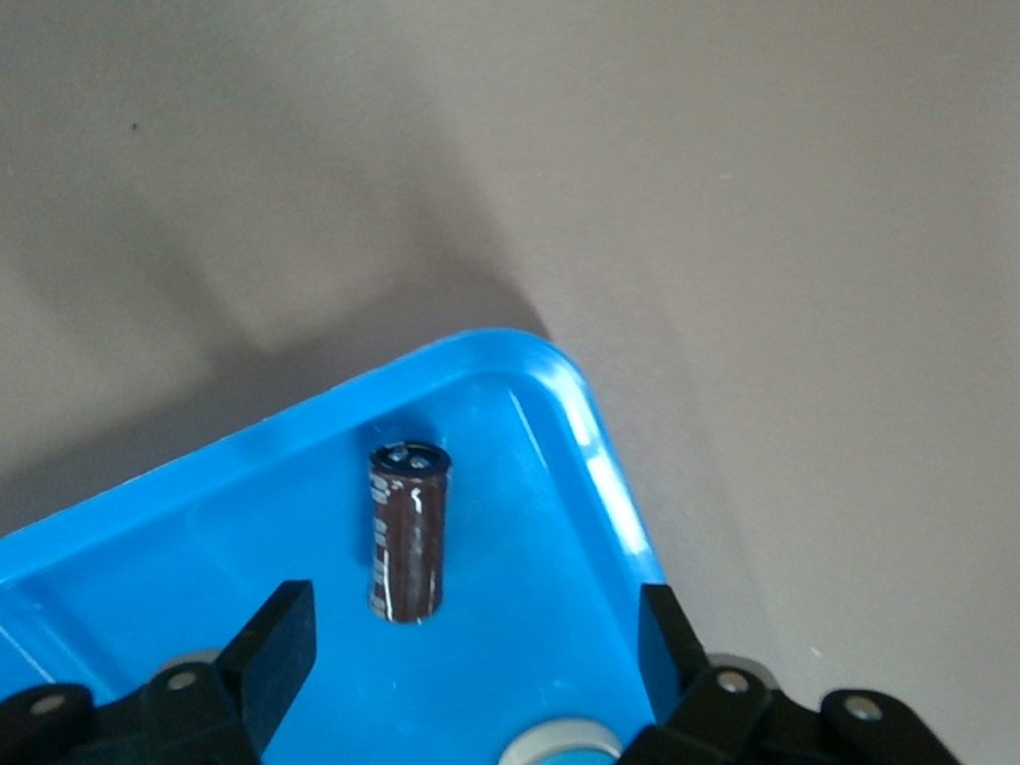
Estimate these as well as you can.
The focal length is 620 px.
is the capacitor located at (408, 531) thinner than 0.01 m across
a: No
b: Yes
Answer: a
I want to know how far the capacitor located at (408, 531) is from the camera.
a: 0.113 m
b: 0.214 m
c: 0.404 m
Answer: b
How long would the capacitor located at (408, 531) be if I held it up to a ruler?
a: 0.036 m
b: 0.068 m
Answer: b
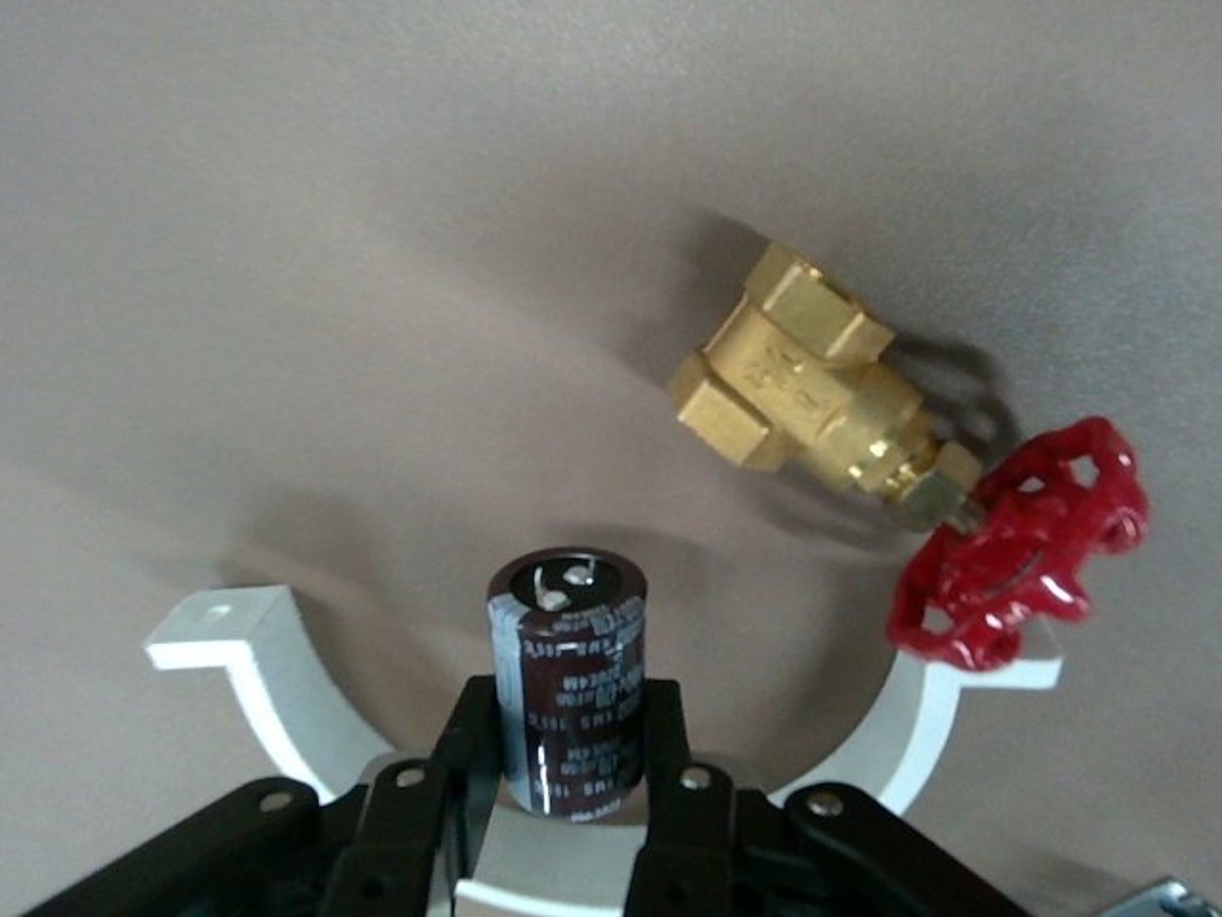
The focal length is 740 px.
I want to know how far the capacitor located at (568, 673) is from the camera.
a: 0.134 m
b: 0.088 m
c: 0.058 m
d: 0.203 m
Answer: a
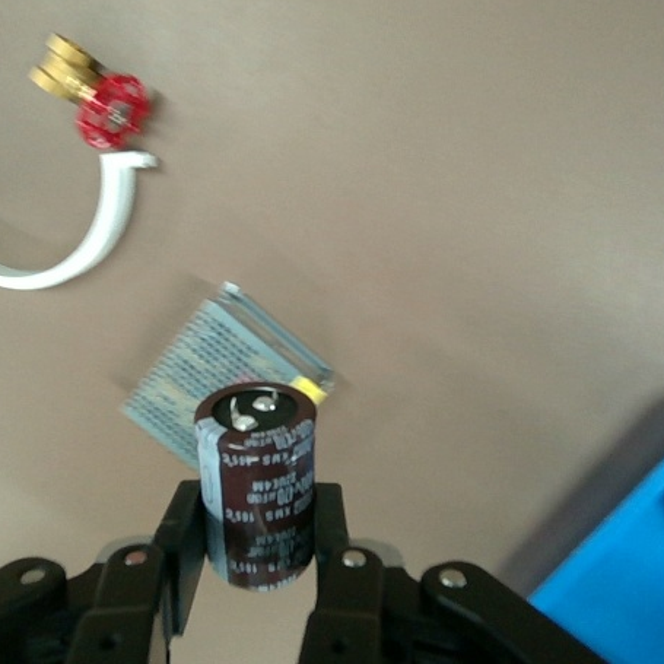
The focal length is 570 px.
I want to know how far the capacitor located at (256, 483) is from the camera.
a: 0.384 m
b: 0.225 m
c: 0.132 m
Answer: c
